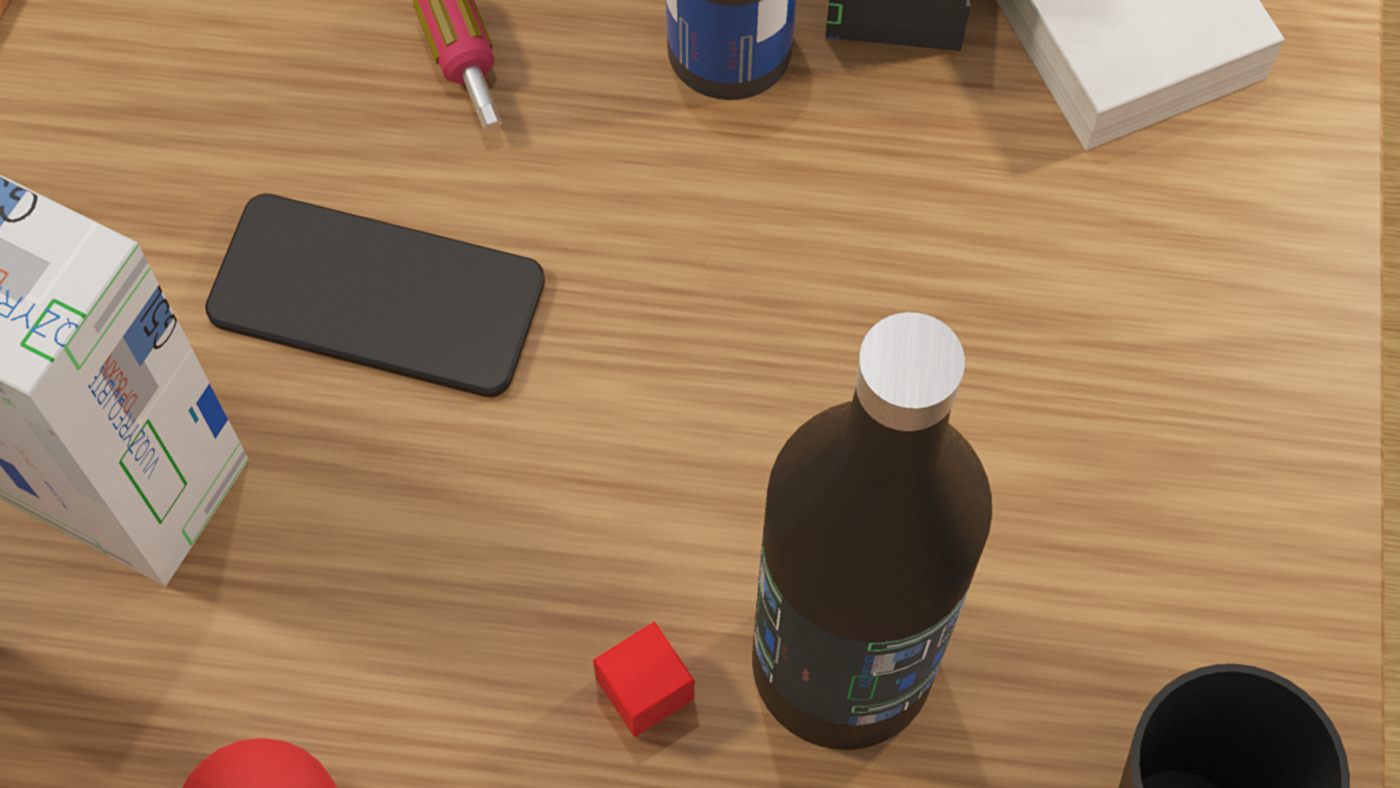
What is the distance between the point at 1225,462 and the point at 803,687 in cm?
23.5

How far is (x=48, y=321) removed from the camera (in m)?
0.72

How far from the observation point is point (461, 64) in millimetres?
974

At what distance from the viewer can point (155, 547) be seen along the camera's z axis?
0.87 metres

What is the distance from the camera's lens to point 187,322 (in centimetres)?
94.5

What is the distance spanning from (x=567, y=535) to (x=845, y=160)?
0.22 metres

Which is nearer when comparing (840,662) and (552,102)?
(840,662)

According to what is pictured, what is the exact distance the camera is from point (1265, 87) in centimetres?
99.6

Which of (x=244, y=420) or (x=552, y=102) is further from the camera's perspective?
(x=552, y=102)

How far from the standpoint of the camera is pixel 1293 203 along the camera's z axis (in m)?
0.97

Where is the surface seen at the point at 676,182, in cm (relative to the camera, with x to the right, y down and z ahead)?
(-1.1, -9.7, 97.4)

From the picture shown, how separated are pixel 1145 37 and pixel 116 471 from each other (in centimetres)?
49.2

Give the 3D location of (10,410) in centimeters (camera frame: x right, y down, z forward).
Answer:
(-24.2, 0.6, 74.5)

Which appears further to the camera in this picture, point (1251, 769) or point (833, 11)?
point (833, 11)

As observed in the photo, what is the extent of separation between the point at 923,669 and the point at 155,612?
0.33 metres

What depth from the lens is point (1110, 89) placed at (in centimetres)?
95.5

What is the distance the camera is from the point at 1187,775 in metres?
0.86
